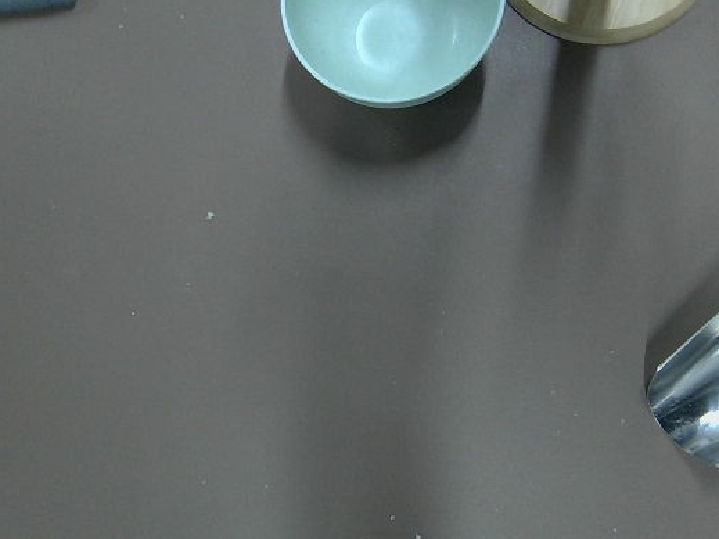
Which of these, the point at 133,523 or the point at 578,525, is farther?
the point at 133,523

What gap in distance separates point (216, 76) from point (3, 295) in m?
0.213

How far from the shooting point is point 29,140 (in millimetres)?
458

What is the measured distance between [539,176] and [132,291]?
282 millimetres

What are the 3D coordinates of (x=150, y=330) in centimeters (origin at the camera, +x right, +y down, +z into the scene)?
(-14.1, 4.1, 43.4)

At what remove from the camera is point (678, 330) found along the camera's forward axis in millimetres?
393

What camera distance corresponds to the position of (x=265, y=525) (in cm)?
41.3

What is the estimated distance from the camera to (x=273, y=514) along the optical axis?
16.25 inches

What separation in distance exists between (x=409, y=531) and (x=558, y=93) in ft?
0.967

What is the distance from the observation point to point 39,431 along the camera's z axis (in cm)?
43.7

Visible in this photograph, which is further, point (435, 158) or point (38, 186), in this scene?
point (38, 186)

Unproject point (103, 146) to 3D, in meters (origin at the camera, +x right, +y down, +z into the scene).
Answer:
(-0.181, -0.087, 0.451)

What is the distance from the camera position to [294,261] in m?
0.426

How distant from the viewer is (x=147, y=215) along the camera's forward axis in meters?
0.442

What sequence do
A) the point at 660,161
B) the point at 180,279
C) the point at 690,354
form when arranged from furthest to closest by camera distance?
1. the point at 180,279
2. the point at 660,161
3. the point at 690,354

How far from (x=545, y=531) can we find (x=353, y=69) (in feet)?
1.029

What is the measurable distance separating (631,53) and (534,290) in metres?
0.168

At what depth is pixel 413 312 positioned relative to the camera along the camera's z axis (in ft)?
1.356

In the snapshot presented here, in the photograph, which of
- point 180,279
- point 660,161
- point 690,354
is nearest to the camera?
point 690,354

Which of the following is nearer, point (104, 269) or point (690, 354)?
point (690, 354)

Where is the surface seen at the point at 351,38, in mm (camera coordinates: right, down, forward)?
(-6, -155, 424)

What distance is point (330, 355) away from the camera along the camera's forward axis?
1.370 ft

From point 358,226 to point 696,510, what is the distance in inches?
10.51
